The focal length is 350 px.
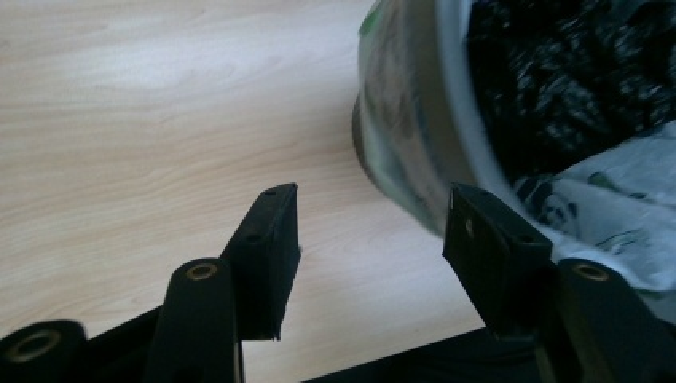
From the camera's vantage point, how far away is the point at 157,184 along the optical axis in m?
0.37

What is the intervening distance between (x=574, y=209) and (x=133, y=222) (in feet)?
1.30

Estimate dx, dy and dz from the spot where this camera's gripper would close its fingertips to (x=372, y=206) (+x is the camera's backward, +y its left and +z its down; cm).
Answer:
(-29.0, -3.0, 0.9)

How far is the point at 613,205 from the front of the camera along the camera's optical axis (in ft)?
0.66

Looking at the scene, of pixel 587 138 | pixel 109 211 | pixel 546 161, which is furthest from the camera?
pixel 109 211

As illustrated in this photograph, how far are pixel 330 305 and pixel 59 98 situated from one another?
0.36m

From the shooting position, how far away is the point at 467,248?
0.09 meters

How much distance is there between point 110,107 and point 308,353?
34.3cm

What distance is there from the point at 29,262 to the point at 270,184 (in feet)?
0.83

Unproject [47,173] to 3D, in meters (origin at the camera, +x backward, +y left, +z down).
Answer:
(-0.349, 0.297, -0.020)

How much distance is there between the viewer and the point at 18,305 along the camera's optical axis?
13.75 inches

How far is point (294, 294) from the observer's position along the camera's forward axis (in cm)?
39.3

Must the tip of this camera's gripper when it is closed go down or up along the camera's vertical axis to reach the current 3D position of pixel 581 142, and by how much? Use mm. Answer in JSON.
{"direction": "up", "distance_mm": 41}

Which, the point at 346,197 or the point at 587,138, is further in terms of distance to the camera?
the point at 346,197

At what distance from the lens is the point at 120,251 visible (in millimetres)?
363

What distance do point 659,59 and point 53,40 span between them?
1.671 feet

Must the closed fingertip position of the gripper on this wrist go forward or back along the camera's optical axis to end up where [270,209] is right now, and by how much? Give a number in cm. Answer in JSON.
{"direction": "back", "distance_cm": 2.6}

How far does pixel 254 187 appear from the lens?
0.38m

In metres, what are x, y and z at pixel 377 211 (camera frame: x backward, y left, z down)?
(-0.404, -0.045, 0.022)

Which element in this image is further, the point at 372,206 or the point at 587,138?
the point at 372,206

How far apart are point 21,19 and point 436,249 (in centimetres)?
49.9

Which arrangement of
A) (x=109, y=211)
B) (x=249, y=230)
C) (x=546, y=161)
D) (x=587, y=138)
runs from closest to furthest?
(x=249, y=230) → (x=587, y=138) → (x=546, y=161) → (x=109, y=211)

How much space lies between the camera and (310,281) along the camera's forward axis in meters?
0.40

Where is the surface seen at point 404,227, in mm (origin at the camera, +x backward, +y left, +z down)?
(-410, -77, 41)

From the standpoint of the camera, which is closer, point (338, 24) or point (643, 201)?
point (643, 201)

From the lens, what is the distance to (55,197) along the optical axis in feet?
1.15

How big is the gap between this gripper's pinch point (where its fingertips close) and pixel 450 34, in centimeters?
8.5
